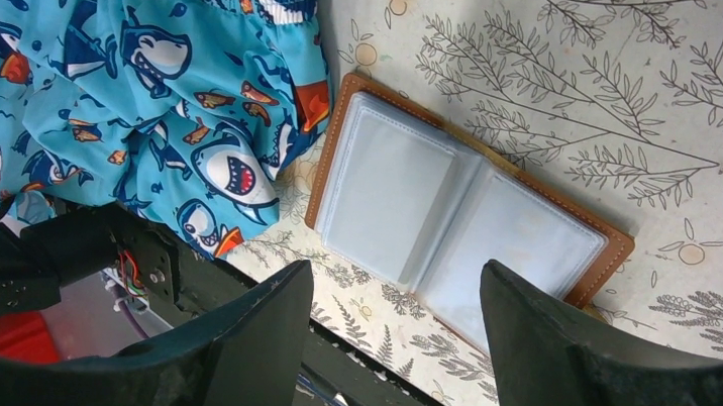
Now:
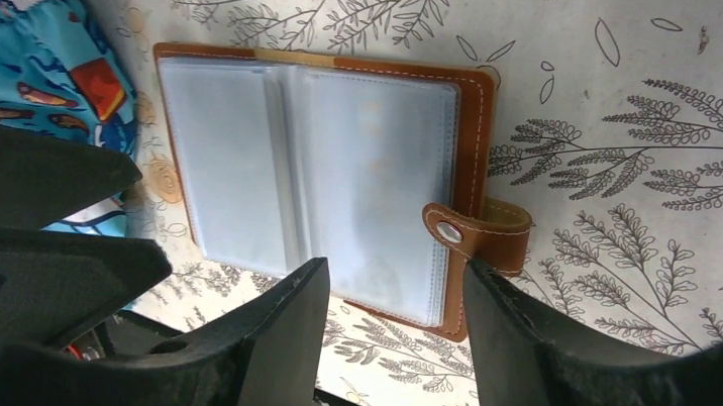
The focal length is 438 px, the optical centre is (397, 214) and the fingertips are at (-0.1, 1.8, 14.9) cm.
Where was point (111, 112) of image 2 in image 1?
[314, 125]
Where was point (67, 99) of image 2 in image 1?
[272, 98]
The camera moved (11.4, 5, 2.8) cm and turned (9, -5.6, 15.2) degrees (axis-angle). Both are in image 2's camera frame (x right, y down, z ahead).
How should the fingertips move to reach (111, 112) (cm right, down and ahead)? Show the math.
Same point in image 1: (314, 125)
Lens distortion: small
Without the rotation = (314, 125) rotated by (-9, 5.6, -15.2) degrees = (347, 213)
Shift in x = 347 - 111 = 236 px
Pixels from centre = 347 - 397 = -50 px
Depth = (focal length * move right - pixels from centre * move ahead) / shift = (438 * 11.4 - (-50) * 2.8) / 236 = (4993.2 - (-140)) / 236 = 5133.2 / 236 = 21.8 cm
Right of the camera = (x - centre x) * depth / focal length = (111 - 397) * 21.8 / 438 = -14.2 cm
Down from the camera = (y - centre y) * depth / focal length = (112 - 214) * 21.8 / 438 = -5.1 cm
From the fingertips = (right, down, depth) - fingertips = (-14.2, -5.1, 21.8) - (-0.1, 1.8, 14.9) = (-14.1, -6.9, 6.9) cm
Between the fingers? no
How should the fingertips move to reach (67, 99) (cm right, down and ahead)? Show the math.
Same point in image 1: (272, 98)
Lens distortion: small
Without the rotation = (272, 98) rotated by (-9, 5.6, -15.2) degrees = (303, 200)
Shift in x = 303 - 67 = 236 px
Pixels from centre = 303 - 397 = -94 px
Depth = (focal length * move right - pixels from centre * move ahead) / shift = (438 * 11.4 - (-94) * 2.8) / 236 = (4993.2 - (-263.2)) / 236 = 5256.4 / 236 = 22.3 cm
Right of the camera: about -17.1 cm
Down from the camera: about -5.9 cm
From the fingertips = (right, down, depth) - fingertips = (-17.1, -5.9, 22.3) - (-0.1, 1.8, 14.9) = (-17.0, -7.7, 7.4) cm
Between the fingers? no
